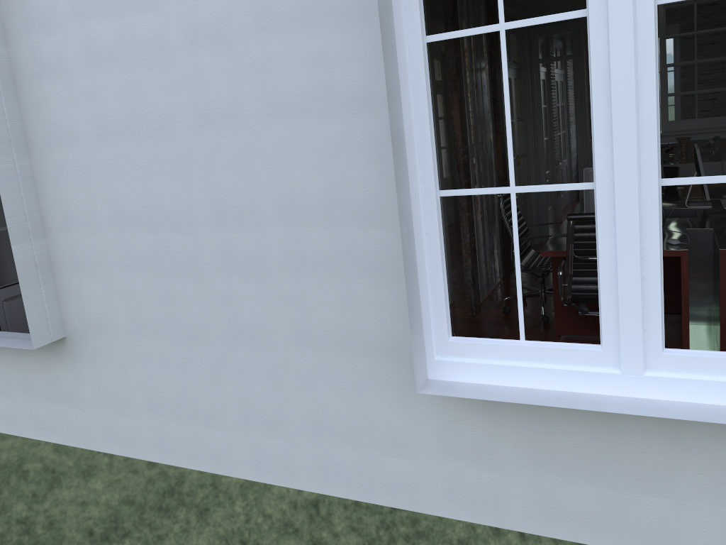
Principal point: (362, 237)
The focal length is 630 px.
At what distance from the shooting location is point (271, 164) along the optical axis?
2.72 m

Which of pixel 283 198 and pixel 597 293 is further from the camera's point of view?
pixel 597 293

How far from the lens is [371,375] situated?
272cm

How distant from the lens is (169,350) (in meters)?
3.22

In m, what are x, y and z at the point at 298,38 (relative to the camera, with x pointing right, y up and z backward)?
(-0.26, 0.80, -2.53)

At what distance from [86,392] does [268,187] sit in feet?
5.94

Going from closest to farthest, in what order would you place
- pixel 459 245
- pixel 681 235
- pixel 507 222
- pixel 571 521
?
pixel 571 521 < pixel 681 235 < pixel 507 222 < pixel 459 245

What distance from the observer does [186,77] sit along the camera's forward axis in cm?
282

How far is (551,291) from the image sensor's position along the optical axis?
5.15m

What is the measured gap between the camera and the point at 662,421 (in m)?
2.23

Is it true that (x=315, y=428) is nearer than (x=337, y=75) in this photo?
No

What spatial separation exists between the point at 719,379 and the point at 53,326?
3219 millimetres

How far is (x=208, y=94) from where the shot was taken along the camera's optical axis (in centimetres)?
278

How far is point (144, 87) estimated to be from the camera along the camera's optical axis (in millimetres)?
2933

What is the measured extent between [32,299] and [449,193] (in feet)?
7.90

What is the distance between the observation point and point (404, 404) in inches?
106

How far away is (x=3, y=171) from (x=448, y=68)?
3.18 meters

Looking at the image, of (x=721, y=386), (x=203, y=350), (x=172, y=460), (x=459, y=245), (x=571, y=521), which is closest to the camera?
(x=721, y=386)

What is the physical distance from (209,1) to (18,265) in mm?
1753

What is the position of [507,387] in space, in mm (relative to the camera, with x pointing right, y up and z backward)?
(529, -549, -2303)

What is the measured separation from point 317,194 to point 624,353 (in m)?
1.33

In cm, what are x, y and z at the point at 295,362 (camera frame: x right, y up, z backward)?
(-31, -57, -289)

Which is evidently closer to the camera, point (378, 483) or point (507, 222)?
point (378, 483)
